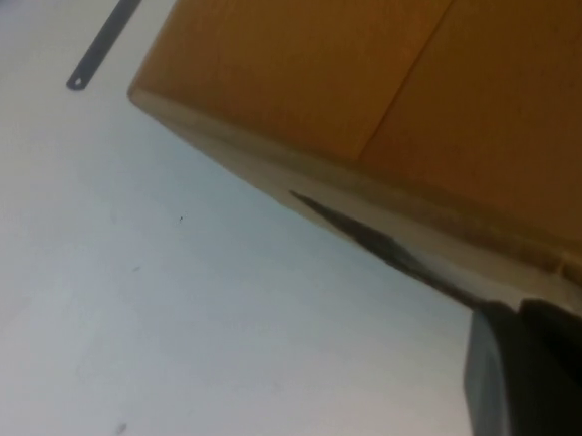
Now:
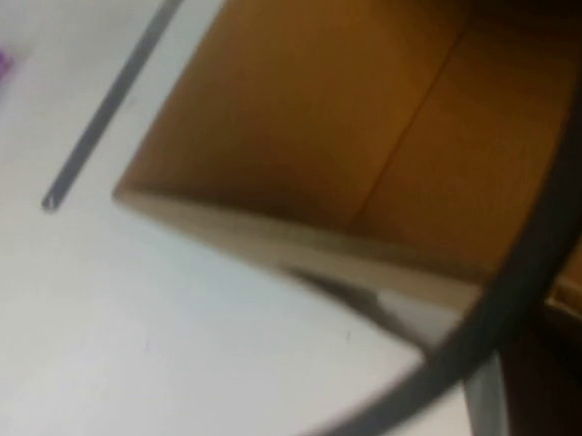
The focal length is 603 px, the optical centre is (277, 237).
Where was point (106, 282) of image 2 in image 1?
[137, 160]
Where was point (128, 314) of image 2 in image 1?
[161, 188]
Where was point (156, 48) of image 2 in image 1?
out of view
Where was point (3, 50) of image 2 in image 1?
out of view
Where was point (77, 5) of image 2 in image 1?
out of view
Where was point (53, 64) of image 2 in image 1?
out of view
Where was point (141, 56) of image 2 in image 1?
out of view
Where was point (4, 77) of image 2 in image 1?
out of view
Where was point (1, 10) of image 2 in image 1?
out of view
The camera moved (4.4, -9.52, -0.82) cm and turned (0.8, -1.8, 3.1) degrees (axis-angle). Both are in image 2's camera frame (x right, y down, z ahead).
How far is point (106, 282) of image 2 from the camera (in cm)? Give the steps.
Same point in image 1: (137, 160)
Lens distortion: small
With the camera's turn undone = (137, 160) rotated by (-0.8, 1.8, -3.1) degrees = (153, 176)
Parallax in y = 176 - 282 = -106 px
Pixels from centre = 176 - 237 = -61 px
Depth = (focal length * move down - pixels from centre * move ahead) / parallax = (603 * (-9.52) - (-61) * (-0.82)) / (-106) = (-5740.56 - 50.02) / (-106) = -5790.58 / (-106) = 54.6 cm
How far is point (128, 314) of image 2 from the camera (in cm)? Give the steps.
Same point in image 1: (161, 188)
Lens distortion: small
With the camera's turn undone = (161, 188) rotated by (-0.8, 1.8, -3.1) degrees = (178, 203)
Parallax in y = 203 - 314 = -111 px
Pixels from centre = 203 - 237 = -34 px
Depth = (focal length * move down - pixels from centre * move ahead) / parallax = (603 * (-9.52) - (-34) * (-0.82)) / (-111) = (-5740.56 - 27.88) / (-111) = -5768.44 / (-111) = 52.0 cm
